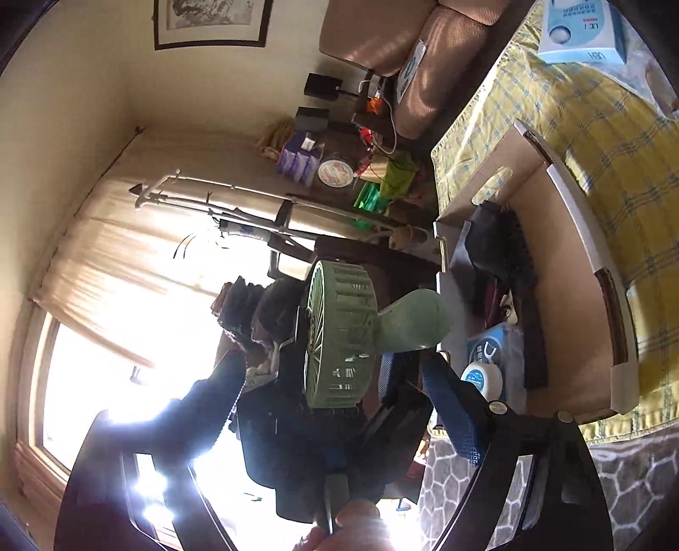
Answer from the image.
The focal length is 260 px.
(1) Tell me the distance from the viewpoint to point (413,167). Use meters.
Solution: 1.17
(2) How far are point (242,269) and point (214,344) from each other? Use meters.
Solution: 0.49
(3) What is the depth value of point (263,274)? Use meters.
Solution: 1.54
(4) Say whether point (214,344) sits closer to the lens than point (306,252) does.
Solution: no
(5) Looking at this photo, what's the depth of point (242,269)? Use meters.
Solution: 1.53
